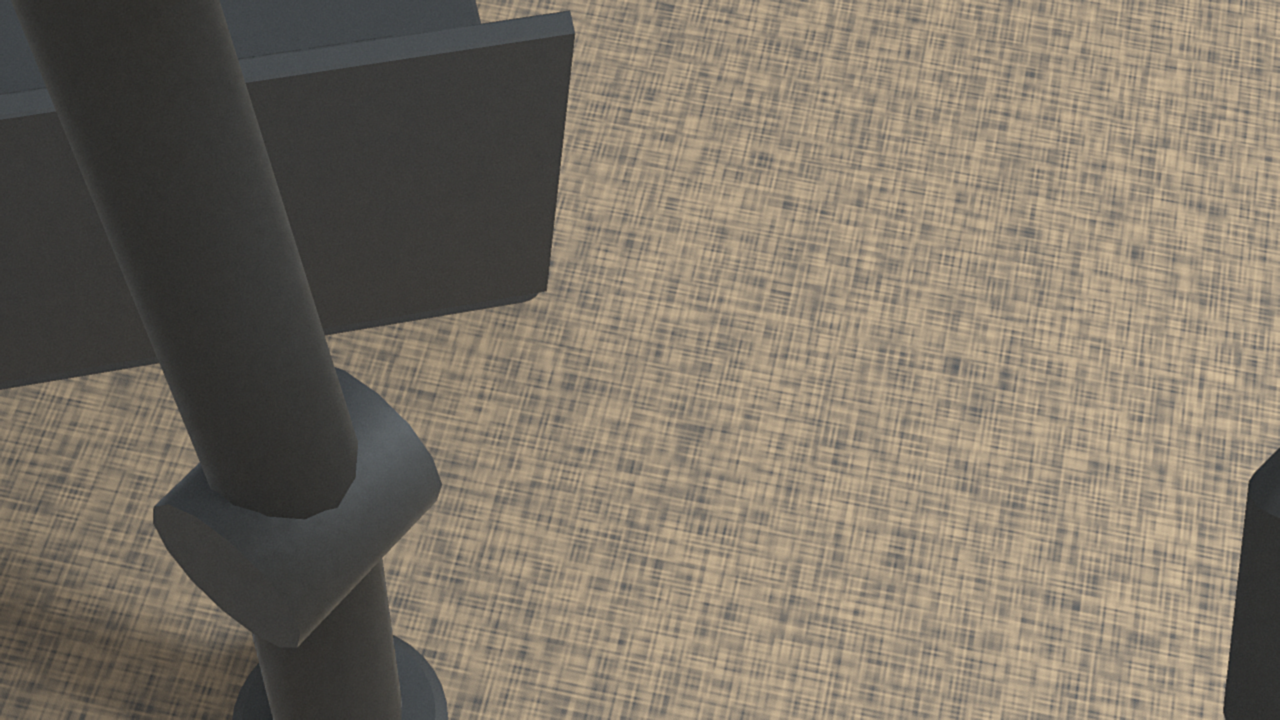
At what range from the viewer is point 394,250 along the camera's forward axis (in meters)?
0.818

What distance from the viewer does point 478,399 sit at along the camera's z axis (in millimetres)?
868

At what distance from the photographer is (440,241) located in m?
0.819

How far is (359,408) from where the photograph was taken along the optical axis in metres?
0.625

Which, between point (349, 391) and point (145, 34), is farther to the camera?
point (349, 391)

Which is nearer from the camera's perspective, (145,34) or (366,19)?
(145,34)

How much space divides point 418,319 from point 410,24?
0.143 m

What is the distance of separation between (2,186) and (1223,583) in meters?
0.450

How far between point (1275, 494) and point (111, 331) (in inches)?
23.03

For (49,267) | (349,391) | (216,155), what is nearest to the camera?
(216,155)

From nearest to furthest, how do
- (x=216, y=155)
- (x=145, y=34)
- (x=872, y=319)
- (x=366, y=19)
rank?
(x=145, y=34) < (x=216, y=155) < (x=872, y=319) < (x=366, y=19)

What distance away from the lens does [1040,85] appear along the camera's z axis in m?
0.961

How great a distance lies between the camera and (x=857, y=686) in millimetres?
807

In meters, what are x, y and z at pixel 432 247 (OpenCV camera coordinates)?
(-0.075, -0.040, 0.822)

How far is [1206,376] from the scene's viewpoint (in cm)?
88.3

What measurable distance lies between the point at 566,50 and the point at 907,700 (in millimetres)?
265

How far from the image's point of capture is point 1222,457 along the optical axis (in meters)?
0.863

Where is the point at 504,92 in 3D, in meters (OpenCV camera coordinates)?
(-0.043, -0.084, 0.719)

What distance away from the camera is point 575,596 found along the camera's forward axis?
2.700 feet

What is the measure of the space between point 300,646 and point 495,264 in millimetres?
223

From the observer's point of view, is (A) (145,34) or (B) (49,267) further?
(B) (49,267)

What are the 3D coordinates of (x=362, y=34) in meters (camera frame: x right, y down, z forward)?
(-0.115, -0.135, 0.950)

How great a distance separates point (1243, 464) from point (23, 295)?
17.72 inches
